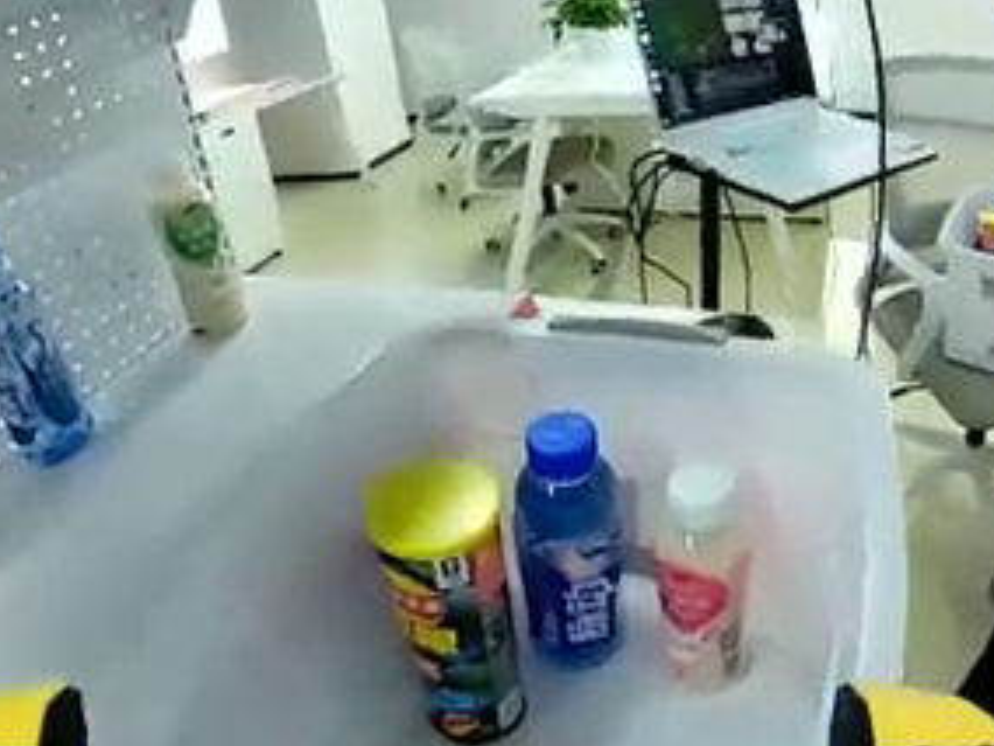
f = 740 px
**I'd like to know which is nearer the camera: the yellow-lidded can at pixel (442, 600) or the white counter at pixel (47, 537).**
the yellow-lidded can

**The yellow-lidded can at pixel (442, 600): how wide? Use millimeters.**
60 millimeters

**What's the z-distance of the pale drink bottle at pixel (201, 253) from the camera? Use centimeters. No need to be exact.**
66 centimeters

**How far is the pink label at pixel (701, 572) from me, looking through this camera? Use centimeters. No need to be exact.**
39 centimeters

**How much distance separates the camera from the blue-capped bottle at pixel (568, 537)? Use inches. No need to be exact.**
16 inches

